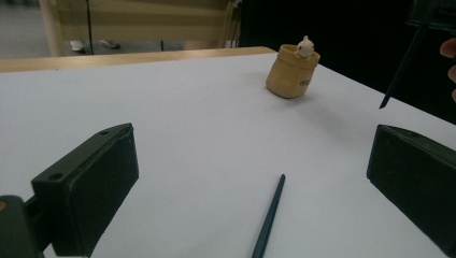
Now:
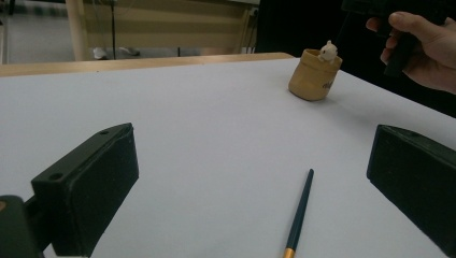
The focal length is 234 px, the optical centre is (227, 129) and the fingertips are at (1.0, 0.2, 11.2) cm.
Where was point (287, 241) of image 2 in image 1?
[256, 244]
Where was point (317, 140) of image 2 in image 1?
[293, 141]
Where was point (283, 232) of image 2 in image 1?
[253, 235]
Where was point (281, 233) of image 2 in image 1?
[251, 236]
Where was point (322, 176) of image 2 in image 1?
[295, 180]
